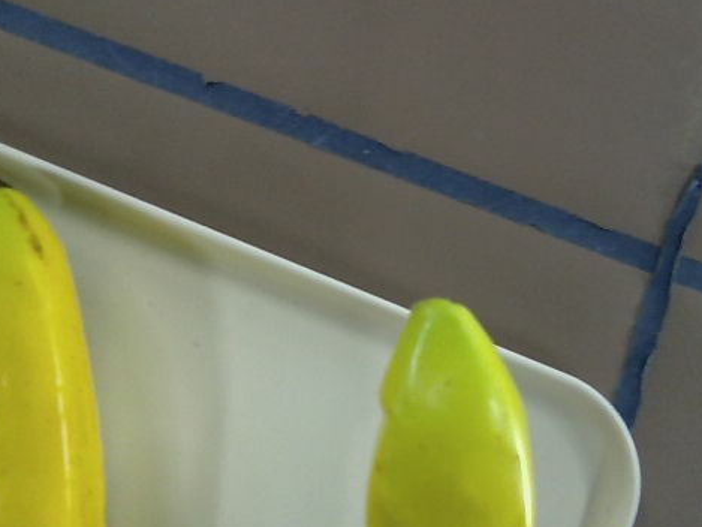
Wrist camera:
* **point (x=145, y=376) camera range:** 22.3 centimeters
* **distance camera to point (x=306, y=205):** 23.2 centimeters
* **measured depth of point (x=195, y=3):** 23.8 centimeters
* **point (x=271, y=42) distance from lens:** 23.8 centimeters
